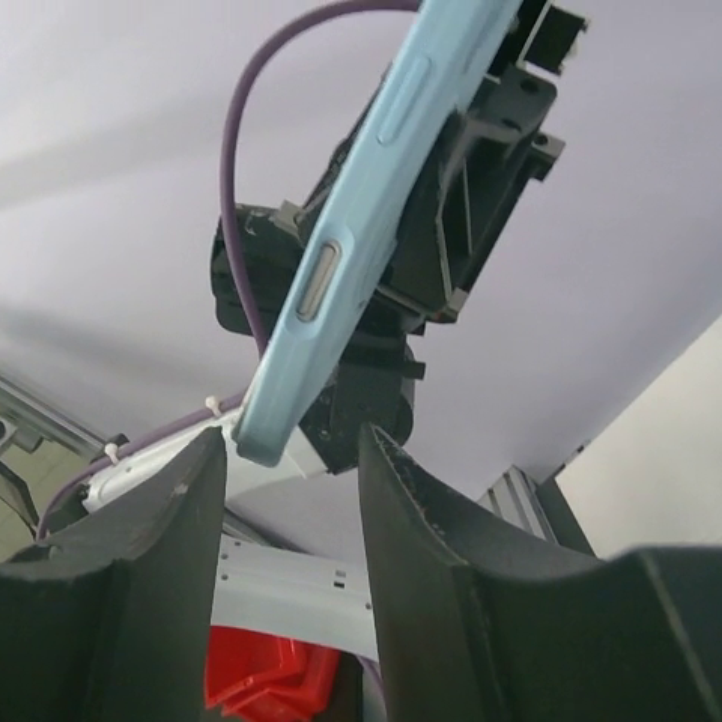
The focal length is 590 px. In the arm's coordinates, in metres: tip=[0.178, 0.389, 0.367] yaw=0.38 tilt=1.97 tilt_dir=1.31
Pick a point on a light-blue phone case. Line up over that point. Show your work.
Light-blue phone case: at (455, 38)
Where the gripper would land: (292, 437)
Error right in the image: about 0.089 m
Error up in the image: about -0.026 m (as if seen from straight overhead; perspective puts the point's pixel above the landing spot)
Image right, in the arm's axes = (cos(yaw), sin(yaw)) = (cos(0.38), sin(0.38)) = (0.929, 0.371)
Image up, in the arm's axes = (-sin(yaw), cos(yaw)) = (-0.371, 0.929)
Move = error right * image right + error up * image up = 0.089 * (0.929, 0.371) + (-0.026) * (-0.371, 0.929) = (0.092, 0.009) m
Target = tip + move = (0.178, 0.389) + (0.092, 0.009) = (0.270, 0.398) m
Length of the move = sqrt(0.092^2 + 0.009^2) = 0.092 m
Lined up to begin with (within 0.02 m)? 0.092 >= 0.02, so no
